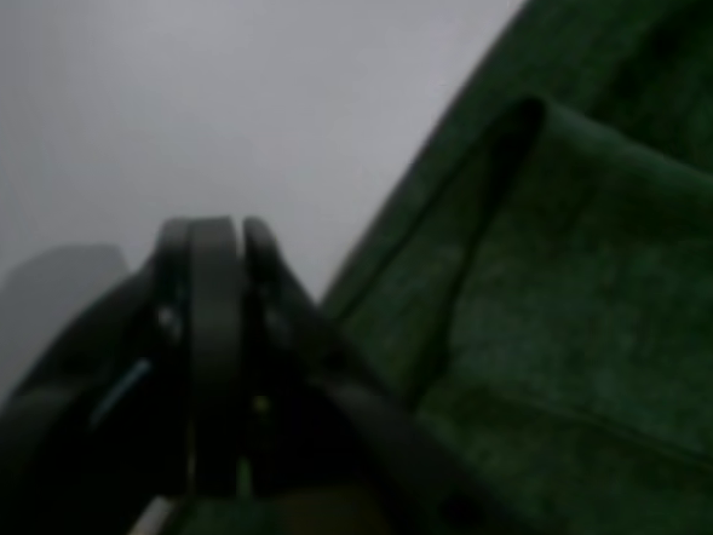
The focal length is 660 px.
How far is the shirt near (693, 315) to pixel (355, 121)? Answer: 95 millimetres
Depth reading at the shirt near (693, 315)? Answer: 181 millimetres
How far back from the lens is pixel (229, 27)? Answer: 164 millimetres
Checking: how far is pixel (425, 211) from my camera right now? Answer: 174 millimetres
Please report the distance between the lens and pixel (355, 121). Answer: 170 millimetres
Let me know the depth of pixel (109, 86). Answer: 160 millimetres
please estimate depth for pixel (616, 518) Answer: 183 millimetres
